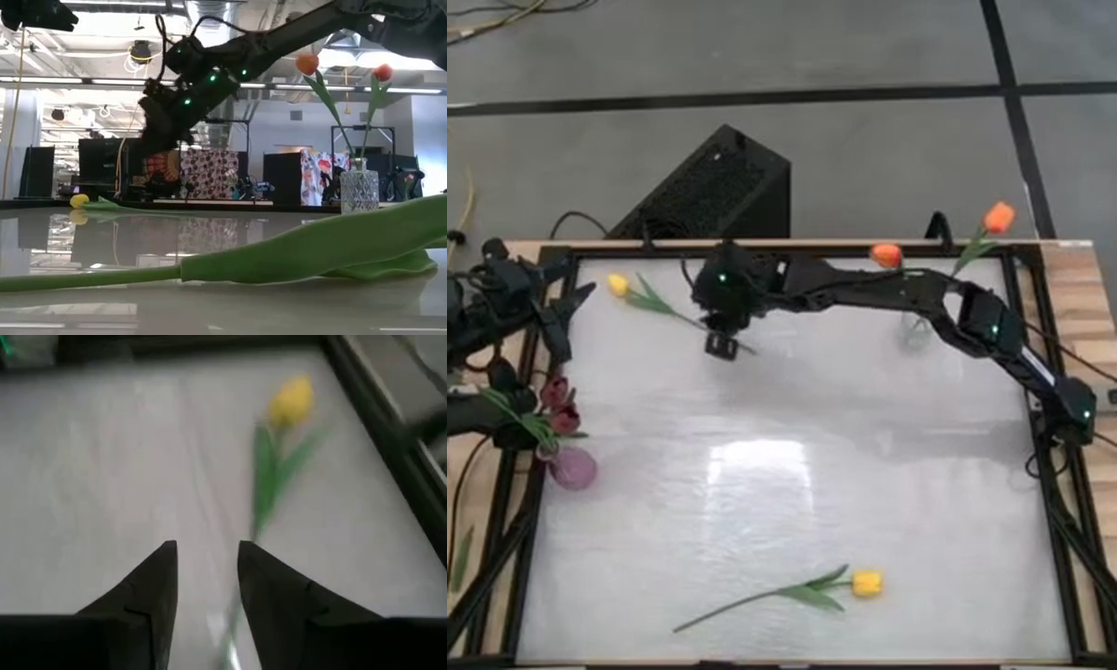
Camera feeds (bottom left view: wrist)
Lateral shift needed to align the end effector with the stem near x=263, y=503?
Answer:
0.051 m right
What's the approach-axis offset to the stem near x=263, y=503 from the fingertips?
Answer:
around 0.114 m
